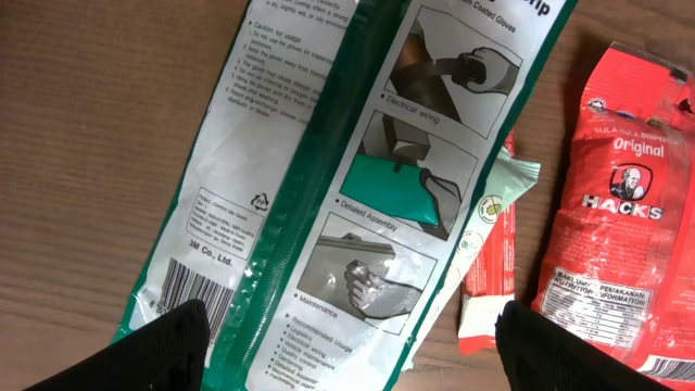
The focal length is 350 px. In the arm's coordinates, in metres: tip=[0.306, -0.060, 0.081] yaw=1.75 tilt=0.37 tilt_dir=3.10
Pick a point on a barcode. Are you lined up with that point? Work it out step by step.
Barcode: pixel (187, 286)
Where the gripper would land: (337, 263)
Gap right in the image: about -0.069 m
Gap up in the image: about -0.014 m
Image right, in the arm's axes = (cos(yaw), sin(yaw)) = (cos(1.75), sin(1.75)) = (-0.178, 0.984)
Image up, in the arm's axes = (-sin(yaw), cos(yaw)) = (-0.984, -0.178)
Move = gap right * image right + gap up * image up = -0.069 * (-0.178, 0.984) + (-0.014) * (-0.984, -0.178) = (0.026, -0.065) m
New position = tip + move = (0.306, -0.060) + (0.026, -0.065) = (0.332, -0.125) m
Length of the move = sqrt(0.026^2 + (-0.065)^2) = 0.070 m
Lined up (within 0.02 m)? 0.070 >= 0.02, so no
